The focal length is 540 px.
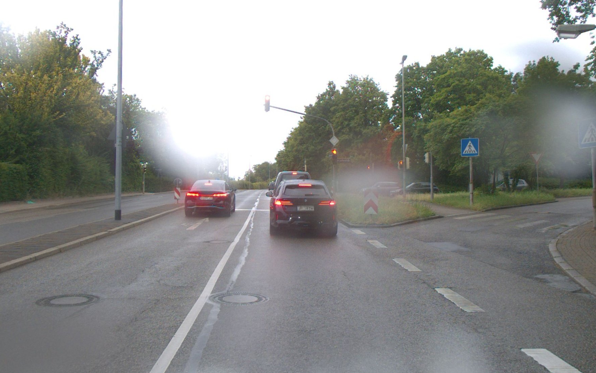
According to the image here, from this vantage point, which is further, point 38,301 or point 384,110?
point 384,110

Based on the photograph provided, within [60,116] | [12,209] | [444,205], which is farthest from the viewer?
[60,116]

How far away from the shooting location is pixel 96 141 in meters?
47.2

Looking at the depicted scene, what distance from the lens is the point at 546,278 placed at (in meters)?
9.01

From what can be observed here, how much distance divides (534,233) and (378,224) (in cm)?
472

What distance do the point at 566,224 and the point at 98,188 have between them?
1456 inches

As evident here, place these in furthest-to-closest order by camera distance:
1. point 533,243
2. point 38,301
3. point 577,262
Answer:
point 533,243
point 577,262
point 38,301

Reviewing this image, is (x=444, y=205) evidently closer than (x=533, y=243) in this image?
No

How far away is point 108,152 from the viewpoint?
5044cm

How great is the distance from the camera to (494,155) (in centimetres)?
2818

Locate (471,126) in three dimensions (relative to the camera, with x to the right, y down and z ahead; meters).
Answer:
(8.96, -2.92, 28.15)

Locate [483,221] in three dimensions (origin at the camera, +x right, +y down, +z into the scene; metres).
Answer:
(6.77, 1.20, 19.91)

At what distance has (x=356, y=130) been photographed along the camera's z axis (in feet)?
226

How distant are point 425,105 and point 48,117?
37.1 metres

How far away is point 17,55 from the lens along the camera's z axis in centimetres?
3467

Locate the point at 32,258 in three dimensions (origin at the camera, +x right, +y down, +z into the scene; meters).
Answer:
(-4.88, 1.25, 9.99)

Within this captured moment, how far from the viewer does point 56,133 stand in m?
35.8

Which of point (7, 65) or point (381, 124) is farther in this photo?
point (381, 124)

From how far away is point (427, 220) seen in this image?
67.5ft

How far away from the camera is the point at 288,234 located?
1468cm

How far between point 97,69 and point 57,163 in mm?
6936

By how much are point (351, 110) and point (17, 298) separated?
65603mm

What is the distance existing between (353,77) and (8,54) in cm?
4546
